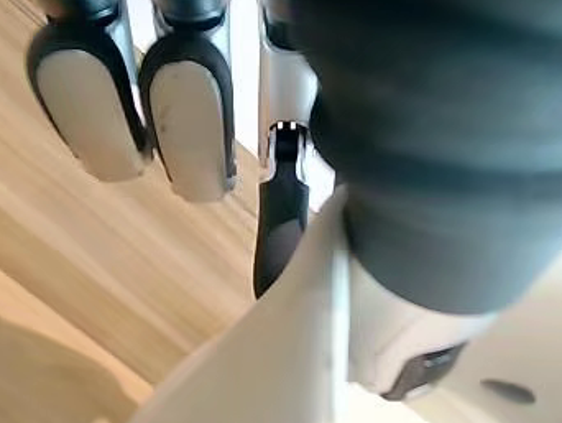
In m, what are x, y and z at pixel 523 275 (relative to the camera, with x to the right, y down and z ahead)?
(0.033, 0.009, 0.072)

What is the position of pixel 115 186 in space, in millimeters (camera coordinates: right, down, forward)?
(-39, -6, 113)

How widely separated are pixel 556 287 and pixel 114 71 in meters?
0.170

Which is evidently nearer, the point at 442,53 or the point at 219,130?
the point at 442,53

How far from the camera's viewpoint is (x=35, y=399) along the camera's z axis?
0.097 m

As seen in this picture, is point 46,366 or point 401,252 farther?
point 46,366

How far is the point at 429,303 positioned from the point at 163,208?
0.229 ft

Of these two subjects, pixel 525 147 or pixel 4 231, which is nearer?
pixel 525 147

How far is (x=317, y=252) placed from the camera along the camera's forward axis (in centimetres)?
8.2

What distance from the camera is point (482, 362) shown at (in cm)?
18.1

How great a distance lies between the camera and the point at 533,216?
0.211 feet

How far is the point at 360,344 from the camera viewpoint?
0.289 feet

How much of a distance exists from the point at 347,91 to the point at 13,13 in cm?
8.6

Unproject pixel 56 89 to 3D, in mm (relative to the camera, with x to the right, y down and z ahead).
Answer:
(-39, -21, 83)

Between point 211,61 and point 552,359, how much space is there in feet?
0.579

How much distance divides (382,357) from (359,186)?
1.47 inches

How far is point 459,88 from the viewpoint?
5.8 cm

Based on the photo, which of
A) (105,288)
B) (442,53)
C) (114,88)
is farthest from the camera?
(105,288)

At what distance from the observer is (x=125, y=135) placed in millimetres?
95

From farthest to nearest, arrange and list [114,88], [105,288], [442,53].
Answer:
[105,288], [114,88], [442,53]

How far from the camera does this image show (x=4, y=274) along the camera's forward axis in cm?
9.9

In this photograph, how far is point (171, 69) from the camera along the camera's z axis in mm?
86

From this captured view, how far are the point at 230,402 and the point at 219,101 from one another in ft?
0.173
